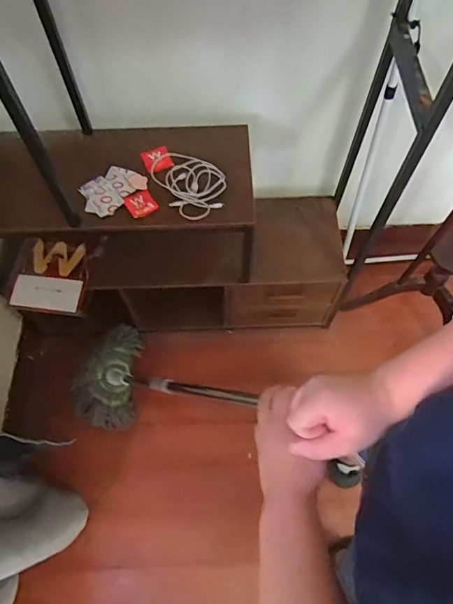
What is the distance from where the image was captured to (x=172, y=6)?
89.0 cm

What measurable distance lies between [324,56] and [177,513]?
1256 millimetres

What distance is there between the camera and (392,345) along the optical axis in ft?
4.91

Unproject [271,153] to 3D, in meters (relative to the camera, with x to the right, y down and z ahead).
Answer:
(0.125, -0.412, 1.220)

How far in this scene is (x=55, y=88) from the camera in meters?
1.04

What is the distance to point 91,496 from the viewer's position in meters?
1.22

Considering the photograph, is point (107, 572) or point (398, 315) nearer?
point (107, 572)

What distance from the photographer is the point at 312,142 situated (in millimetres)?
1188

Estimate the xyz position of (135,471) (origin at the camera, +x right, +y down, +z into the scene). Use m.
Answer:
(-0.260, 0.487, 1.265)

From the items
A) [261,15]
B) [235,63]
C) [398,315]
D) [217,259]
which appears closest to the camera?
[261,15]

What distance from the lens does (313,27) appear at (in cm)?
88.5

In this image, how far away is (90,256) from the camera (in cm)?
123.5

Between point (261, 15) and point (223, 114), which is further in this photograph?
point (223, 114)

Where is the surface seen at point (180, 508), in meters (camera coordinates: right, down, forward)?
(-0.137, 0.609, 1.297)

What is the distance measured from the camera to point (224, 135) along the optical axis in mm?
1084

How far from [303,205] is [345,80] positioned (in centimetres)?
36.7

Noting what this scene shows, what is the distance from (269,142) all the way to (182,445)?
2.932 feet

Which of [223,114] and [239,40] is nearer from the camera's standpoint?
[239,40]

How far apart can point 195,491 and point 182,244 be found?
28.82 inches

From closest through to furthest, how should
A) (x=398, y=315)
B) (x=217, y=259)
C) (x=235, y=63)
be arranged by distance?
(x=235, y=63), (x=217, y=259), (x=398, y=315)

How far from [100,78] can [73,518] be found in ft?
3.50

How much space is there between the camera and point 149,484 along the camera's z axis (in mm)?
1274

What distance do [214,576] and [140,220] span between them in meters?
1.05
